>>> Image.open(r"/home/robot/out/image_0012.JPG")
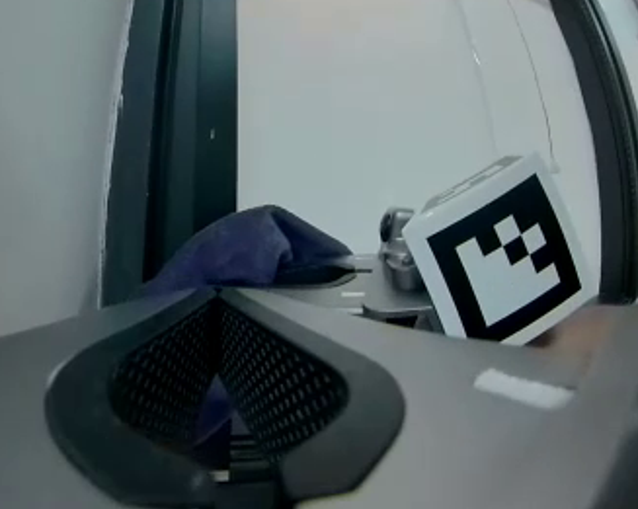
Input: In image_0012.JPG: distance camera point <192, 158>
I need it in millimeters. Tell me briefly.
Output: 187 millimetres from the camera.
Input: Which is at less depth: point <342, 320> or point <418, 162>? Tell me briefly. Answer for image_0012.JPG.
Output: Going with point <342, 320>.
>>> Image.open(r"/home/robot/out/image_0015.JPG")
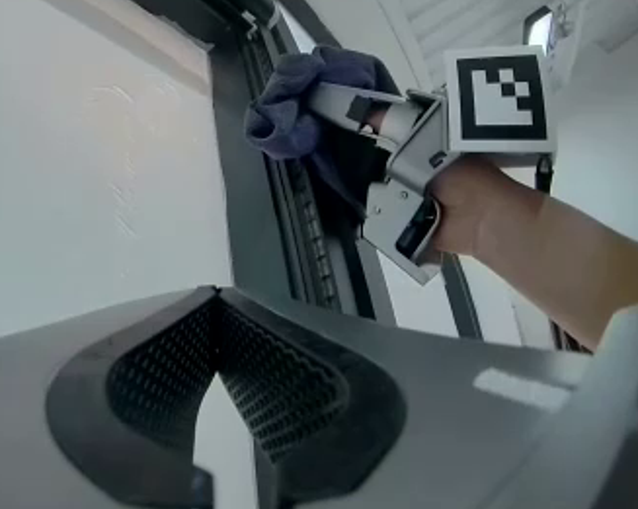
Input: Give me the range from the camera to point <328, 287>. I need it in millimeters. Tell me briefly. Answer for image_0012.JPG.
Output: 155 millimetres.
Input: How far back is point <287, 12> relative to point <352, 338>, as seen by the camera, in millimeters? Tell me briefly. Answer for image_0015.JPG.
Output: Point <287, 12> is 936 millimetres farther back.
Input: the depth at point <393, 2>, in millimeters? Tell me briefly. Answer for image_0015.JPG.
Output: Roughly 1308 millimetres from the viewpoint.
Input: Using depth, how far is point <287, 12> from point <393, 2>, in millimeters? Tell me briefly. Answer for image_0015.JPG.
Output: Best guess: 709 millimetres.
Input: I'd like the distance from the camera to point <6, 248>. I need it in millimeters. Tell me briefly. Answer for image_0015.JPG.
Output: I'd estimate 98 millimetres.
